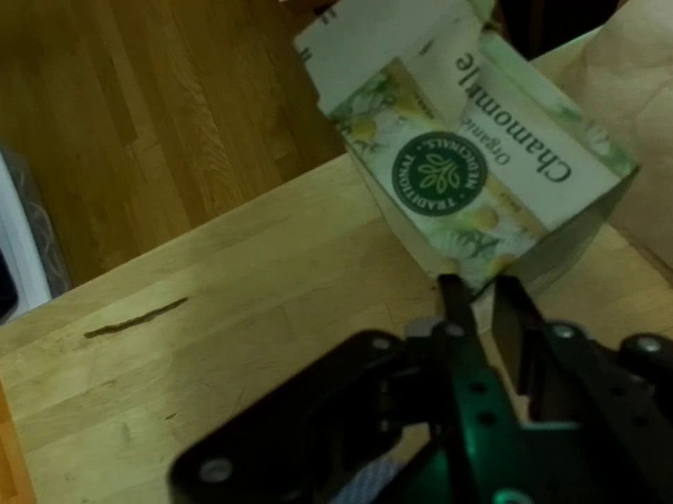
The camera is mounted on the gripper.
[INFO] closer one (the spot at pixel 127,80, the spot at pixel 290,339): The spot at pixel 290,339
[INFO] the spot at pixel 92,314 camera range: 14.3 inches
[INFO] the spot at pixel 465,215 z-depth: 6.4 inches
[INFO] the spot at pixel 526,379 distance to camera: 5.2 inches
[INFO] the spot at pixel 276,195 depth estimate: 12.7 inches
[INFO] the spot at pixel 204,236 camera depth: 13.3 inches
